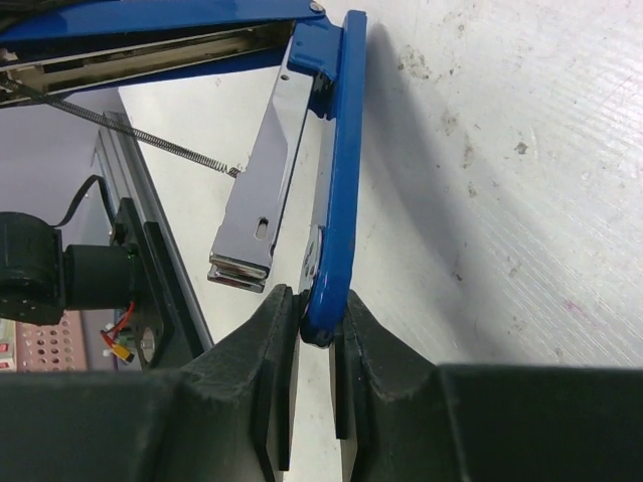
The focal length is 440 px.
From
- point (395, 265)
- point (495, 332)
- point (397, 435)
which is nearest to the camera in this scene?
point (397, 435)

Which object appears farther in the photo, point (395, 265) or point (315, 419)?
point (315, 419)

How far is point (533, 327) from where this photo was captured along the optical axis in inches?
5.48

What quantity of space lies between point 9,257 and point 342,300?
0.338m

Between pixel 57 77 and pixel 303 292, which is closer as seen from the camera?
pixel 303 292

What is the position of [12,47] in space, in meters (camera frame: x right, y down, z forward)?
(-0.100, -0.062, 0.140)

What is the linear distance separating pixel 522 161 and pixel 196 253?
265mm

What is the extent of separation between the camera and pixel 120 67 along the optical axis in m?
0.164

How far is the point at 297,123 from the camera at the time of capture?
0.496 ft

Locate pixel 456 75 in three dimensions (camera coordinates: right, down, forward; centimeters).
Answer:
(5.2, -6.4, 16.8)

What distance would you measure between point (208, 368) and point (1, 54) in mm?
133

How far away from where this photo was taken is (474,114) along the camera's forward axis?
16.1 centimetres

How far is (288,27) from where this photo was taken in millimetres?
182

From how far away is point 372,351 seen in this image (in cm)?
8.8

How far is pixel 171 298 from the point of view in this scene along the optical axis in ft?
1.207

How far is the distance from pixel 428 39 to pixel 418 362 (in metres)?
0.147

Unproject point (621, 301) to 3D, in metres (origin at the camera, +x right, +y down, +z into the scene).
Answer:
(0.084, 0.017, 0.121)

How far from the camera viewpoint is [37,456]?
2.9 cm

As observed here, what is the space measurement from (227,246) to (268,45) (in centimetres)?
10.4

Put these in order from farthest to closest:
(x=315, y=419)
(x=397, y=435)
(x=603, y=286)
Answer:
(x=315, y=419) → (x=603, y=286) → (x=397, y=435)

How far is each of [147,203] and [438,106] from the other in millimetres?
367

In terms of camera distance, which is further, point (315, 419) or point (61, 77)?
point (315, 419)

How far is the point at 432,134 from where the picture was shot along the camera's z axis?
0.575 feet
